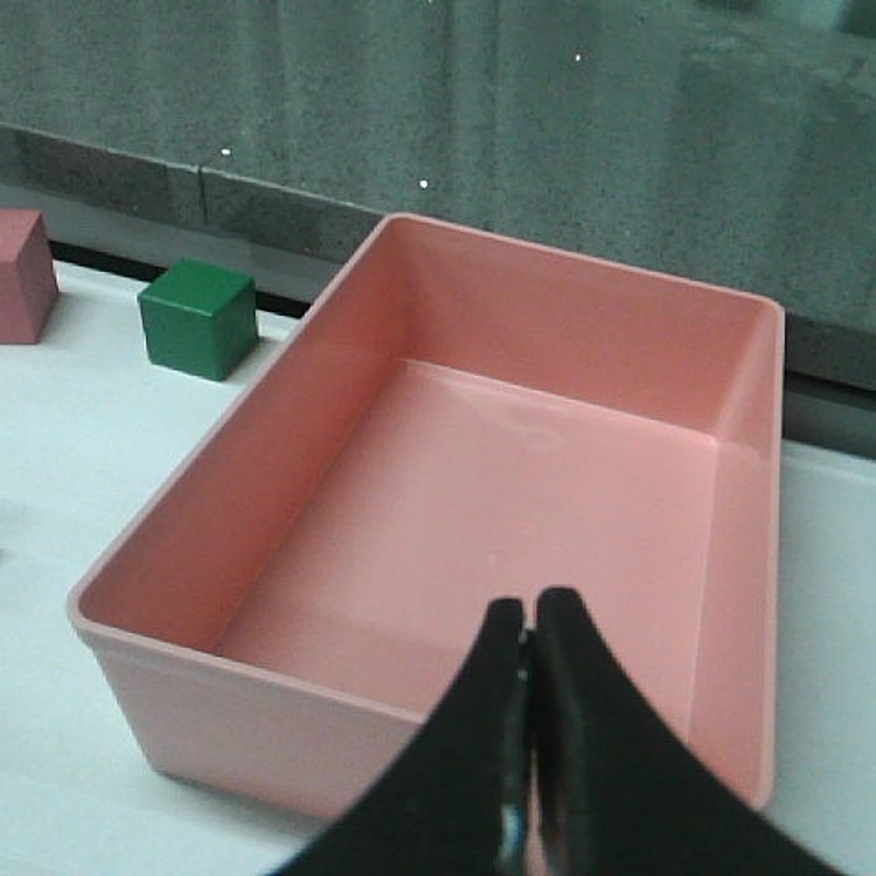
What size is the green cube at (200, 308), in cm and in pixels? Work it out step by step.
True size ≈ 6.7 cm
Edge pixels: (183, 371), (212, 266)
Size in pixels = √((212 − 183)² + (371 − 266)²) = 109 px
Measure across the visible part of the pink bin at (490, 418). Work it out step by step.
True size ≈ 24.8 cm
Edge pixels: (143, 511), (776, 526)
Size in pixels = √((776 − 143)² + (526 − 511)²) = 633 px
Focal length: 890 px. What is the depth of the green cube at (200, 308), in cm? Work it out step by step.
Distance from the camera = focal length × true size ÷ size in pixels = 890 × 6.7 ÷ 109 = 54.7 cm
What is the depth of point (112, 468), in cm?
48.2
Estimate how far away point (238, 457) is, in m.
0.38
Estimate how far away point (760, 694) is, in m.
0.32
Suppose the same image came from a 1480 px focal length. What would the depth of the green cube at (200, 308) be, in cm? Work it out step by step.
Distance from the camera = focal length × true size ÷ size in pixels = 1480 × 6.7 ÷ 109 = 91.0 cm
